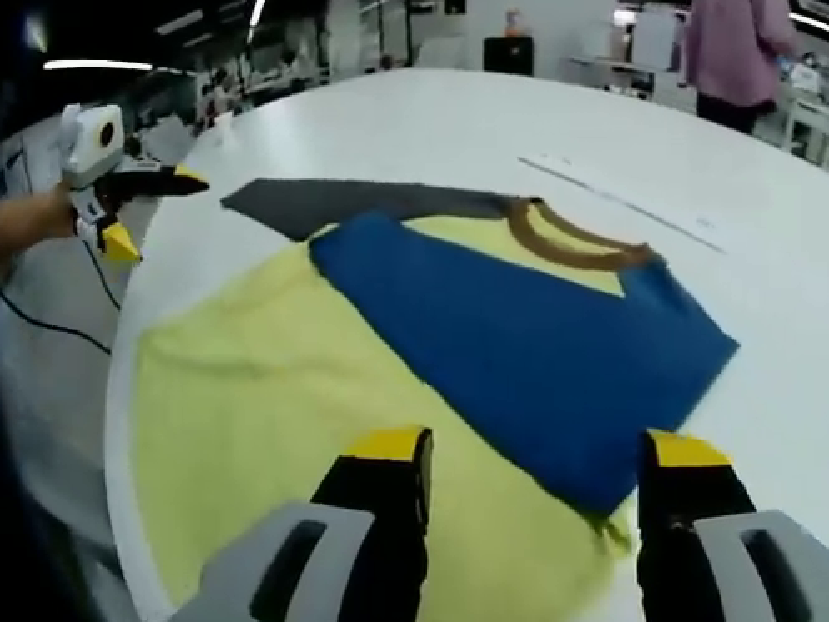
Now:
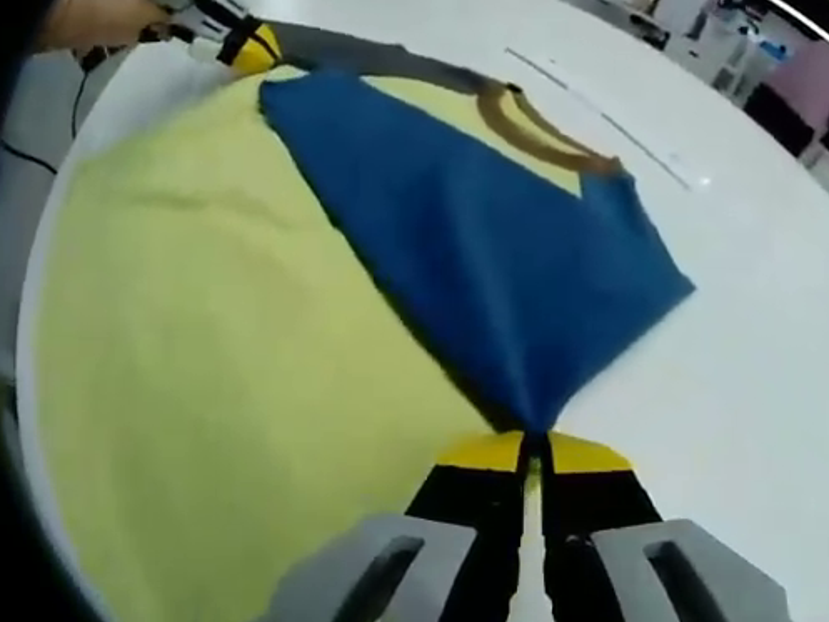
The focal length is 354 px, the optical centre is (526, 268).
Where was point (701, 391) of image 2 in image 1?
[763, 433]
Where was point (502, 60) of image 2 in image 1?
[518, 172]
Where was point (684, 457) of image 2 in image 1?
[758, 493]
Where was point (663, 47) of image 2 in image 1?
[651, 89]
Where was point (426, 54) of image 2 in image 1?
[446, 185]
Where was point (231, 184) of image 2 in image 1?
[311, 349]
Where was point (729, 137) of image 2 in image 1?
[739, 171]
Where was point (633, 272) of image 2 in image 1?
[683, 351]
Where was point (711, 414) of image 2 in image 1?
[775, 450]
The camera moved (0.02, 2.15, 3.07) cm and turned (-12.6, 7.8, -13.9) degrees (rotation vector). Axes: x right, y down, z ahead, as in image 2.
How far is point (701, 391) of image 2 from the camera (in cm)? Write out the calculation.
Match in image 1: (763, 433)
Lens distortion: too large to triangulate
Depth by eye ≈ 15.9 cm
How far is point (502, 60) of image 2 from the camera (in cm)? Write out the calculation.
Match in image 1: (518, 172)
Lens distortion: too large to triangulate
Depth by eye ≈ 35.0 cm
